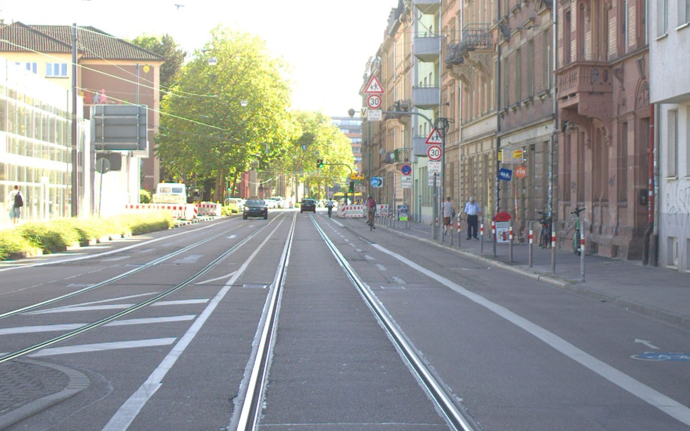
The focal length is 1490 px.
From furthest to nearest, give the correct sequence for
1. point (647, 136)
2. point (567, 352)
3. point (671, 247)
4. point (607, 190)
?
point (607, 190) → point (647, 136) → point (671, 247) → point (567, 352)

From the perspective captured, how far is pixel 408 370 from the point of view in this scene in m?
13.1

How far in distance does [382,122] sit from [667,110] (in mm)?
26444

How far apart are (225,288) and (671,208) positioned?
1250 centimetres

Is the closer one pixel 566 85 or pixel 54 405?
pixel 54 405

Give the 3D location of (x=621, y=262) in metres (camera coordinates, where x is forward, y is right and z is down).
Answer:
(32.72, 6.07, 1.03)

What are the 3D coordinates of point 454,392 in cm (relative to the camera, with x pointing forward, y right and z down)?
(1154, 85, 136)

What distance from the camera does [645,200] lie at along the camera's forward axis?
35035 mm

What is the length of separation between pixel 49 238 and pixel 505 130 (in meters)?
23.6

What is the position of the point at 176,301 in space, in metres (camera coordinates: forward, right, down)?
(20.24, -2.29, 1.16)

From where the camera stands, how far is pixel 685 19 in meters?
28.7

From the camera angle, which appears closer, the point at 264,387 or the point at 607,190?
the point at 264,387

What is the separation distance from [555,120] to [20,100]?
79.9ft

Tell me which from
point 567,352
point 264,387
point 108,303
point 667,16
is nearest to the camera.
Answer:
point 264,387

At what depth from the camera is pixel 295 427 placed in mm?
9676

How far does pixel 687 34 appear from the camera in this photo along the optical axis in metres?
28.6

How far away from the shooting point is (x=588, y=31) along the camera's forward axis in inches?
1671

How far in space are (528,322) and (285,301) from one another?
13.6 ft

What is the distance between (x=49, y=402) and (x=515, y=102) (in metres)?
48.5

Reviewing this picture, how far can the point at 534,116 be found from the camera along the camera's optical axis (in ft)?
173

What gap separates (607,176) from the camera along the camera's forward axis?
39.9 meters

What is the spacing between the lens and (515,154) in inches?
2160
